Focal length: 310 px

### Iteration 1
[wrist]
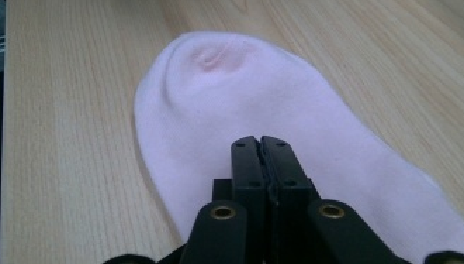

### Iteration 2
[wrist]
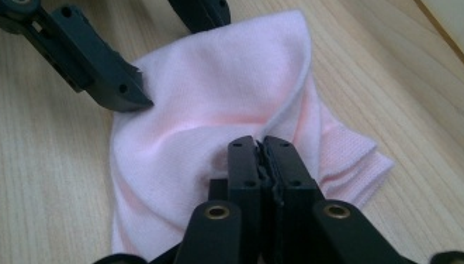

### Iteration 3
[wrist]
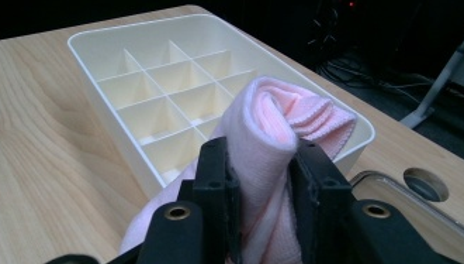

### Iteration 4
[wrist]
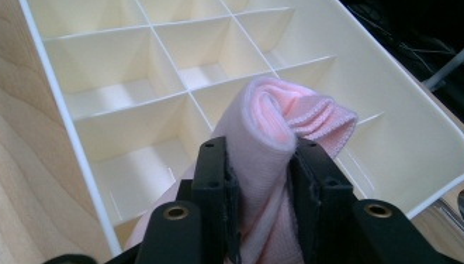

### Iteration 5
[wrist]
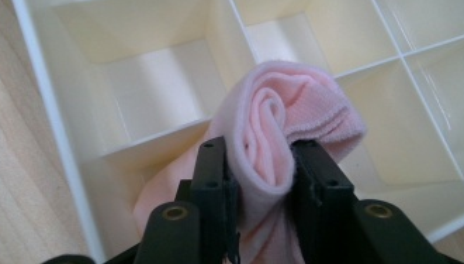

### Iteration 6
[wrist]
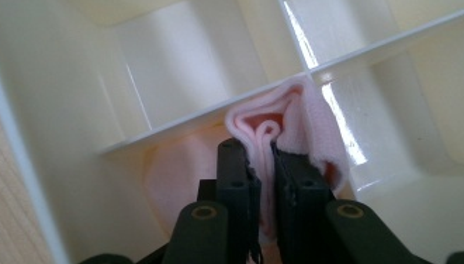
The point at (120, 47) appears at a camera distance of 5 in.
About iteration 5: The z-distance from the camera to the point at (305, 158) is 3 in.
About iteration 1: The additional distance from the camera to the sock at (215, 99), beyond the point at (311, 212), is 3 in.
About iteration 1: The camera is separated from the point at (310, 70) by 5 in.
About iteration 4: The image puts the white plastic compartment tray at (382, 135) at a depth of 9 in.
